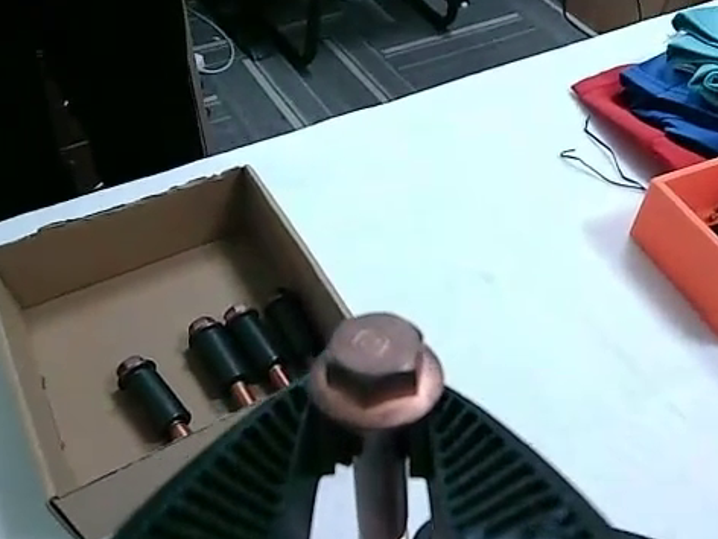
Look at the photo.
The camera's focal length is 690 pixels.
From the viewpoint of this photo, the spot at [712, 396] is 14.6 in away.
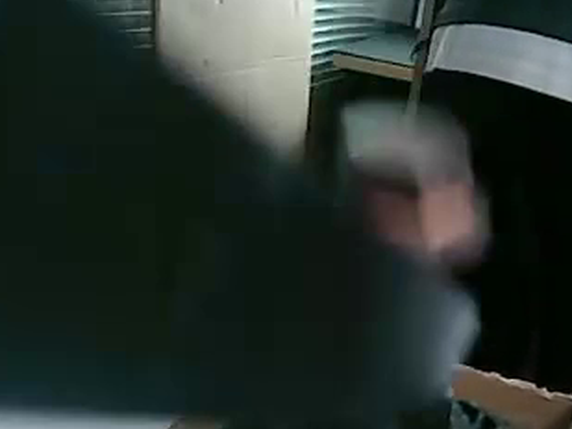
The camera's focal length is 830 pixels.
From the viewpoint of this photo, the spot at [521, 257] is 33.7 in away.
